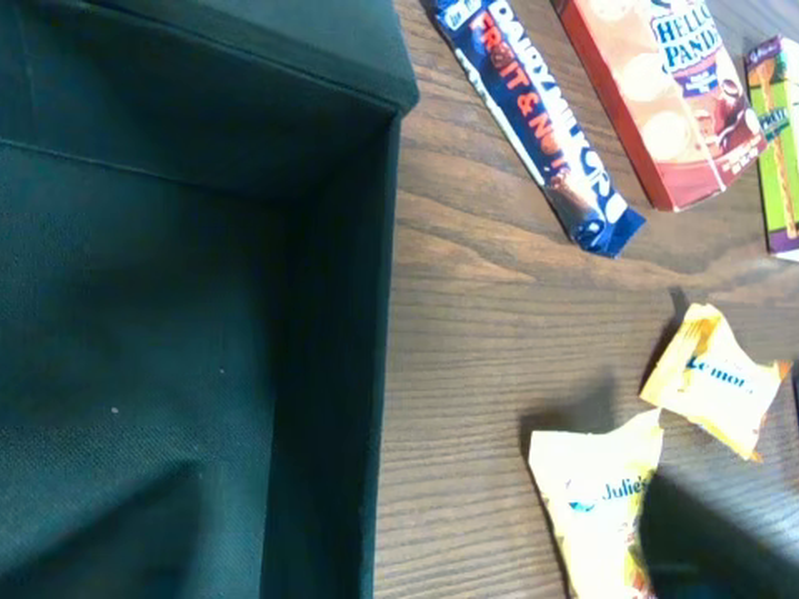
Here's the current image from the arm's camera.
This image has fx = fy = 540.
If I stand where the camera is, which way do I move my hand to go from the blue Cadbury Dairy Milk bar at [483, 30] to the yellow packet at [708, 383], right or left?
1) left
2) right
2
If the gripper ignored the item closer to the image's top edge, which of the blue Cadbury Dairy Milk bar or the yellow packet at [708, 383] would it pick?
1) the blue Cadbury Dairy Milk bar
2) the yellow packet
2
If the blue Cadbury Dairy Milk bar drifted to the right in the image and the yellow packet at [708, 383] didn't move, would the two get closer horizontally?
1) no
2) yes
2
